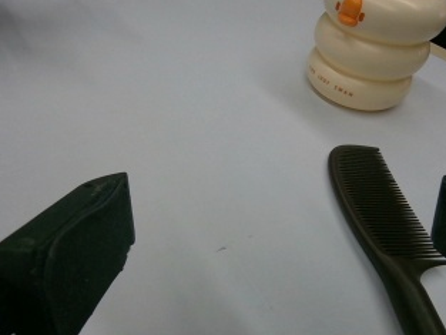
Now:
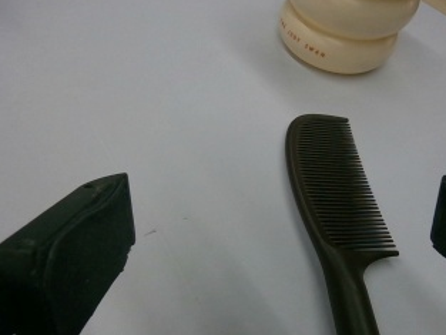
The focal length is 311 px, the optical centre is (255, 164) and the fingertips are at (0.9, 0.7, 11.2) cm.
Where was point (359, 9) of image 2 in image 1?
[379, 55]
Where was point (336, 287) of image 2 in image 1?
[398, 292]
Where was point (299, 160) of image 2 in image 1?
[345, 183]
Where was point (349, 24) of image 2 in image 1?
[371, 68]
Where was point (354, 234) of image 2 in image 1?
[404, 246]
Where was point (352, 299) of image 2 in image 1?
[415, 301]
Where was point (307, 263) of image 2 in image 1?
[365, 273]
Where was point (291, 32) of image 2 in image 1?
[321, 76]
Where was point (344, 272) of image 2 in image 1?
[403, 278]
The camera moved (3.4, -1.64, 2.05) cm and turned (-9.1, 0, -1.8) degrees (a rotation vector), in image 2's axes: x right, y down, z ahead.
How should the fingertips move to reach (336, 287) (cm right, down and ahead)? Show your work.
In image 1: (398, 292)
Lens distortion: small
With the camera's turn undone = (398, 292) rotated by (9.1, 0, 1.8) degrees = (388, 241)
Parallax in x = 388 - 336 = 52 px
Pixels from centre = 388 - 255 = 133 px
Depth = (focal length * move right - pixels from centre * move ahead) / parallax = (311 * 3.4 - 133 * 2.05) / 52 = (1057.4 - 272.65) / 52 = 784.75 / 52 = 15.1 cm
Right of the camera = (x - centre x) * depth / focal length = (336 - 255) * 15.1 / 311 = 3.9 cm
Down from the camera = (y - centre y) * depth / focal length = (287 - 164) * 15.1 / 311 = 6.0 cm
Offset = (right, down, depth) - fingertips = (3.9, 6.0, 15.1) - (0.9, 0.7, 11.2) = (3.0, 5.3, 3.9) cm
Would the fingertips close on that exact spot? no
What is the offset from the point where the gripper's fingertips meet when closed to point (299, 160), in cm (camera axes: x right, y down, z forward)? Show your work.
In image 1: (345, 183)
Lens distortion: small
With the camera's turn undone = (345, 183) rotated by (9.1, 0, 1.8) degrees = (345, 136)
Parallax in x = 345 - 299 = 46 px
Pixels from centre = 345 - 255 = 90 px
Depth = (focal length * move right - pixels from centre * move ahead) / parallax = (311 * 3.4 - 90 * 2.05) / 46 = (1057.4 - 184.5) / 46 = 872.9 / 46 = 19.0 cm
Right of the camera = (x - centre x) * depth / focal length = (299 - 255) * 19.0 / 311 = 2.7 cm
Down from the camera = (y - centre y) * depth / focal length = (160 - 164) * 19.0 / 311 = -0.2 cm
Offset = (right, down, depth) - fingertips = (2.7, -0.2, 19.0) - (0.9, 0.7, 11.2) = (1.8, -0.9, 7.8) cm
Would the fingertips close on that exact spot? no
